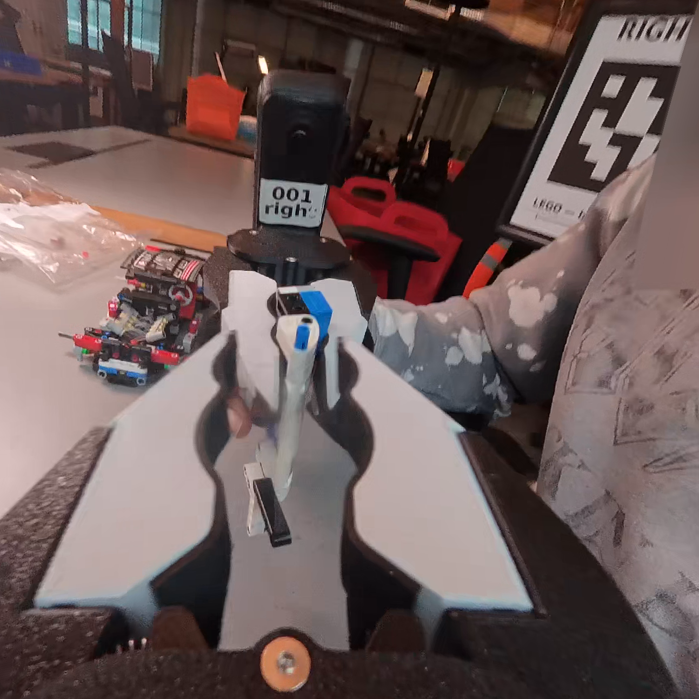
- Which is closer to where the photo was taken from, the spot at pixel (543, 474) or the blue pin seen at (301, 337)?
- The blue pin seen at (301, 337).
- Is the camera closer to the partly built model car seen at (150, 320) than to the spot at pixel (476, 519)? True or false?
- False.
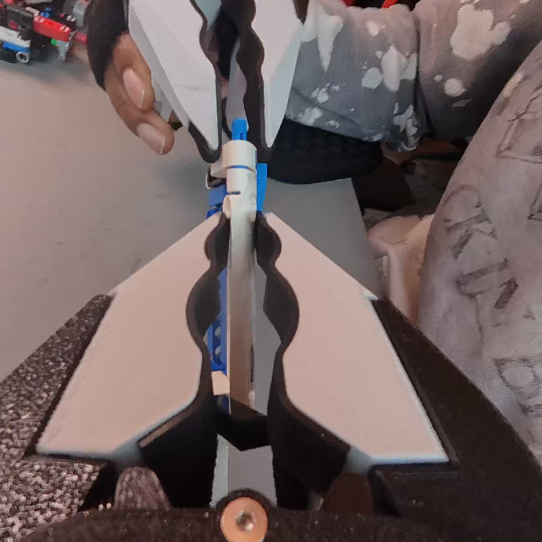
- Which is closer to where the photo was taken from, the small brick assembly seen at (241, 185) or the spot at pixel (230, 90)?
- The small brick assembly seen at (241, 185).
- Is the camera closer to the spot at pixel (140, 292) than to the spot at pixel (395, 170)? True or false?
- True.
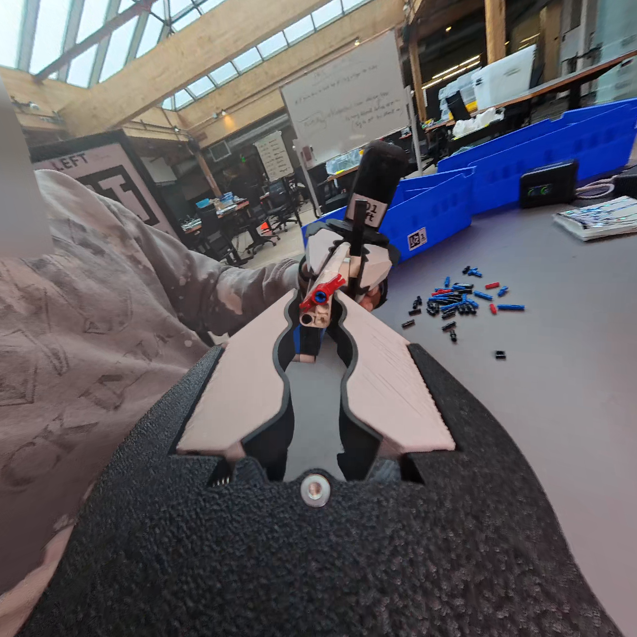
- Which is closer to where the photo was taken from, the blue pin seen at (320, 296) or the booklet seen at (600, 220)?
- The blue pin.
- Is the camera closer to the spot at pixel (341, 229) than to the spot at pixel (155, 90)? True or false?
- True.
